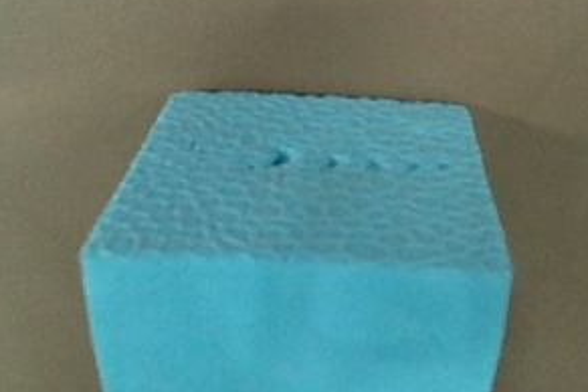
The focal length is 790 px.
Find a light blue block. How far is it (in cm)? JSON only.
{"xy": [296, 257], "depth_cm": 10.3}
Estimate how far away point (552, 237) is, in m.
0.167
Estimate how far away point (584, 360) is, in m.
0.181
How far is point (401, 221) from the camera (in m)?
0.113
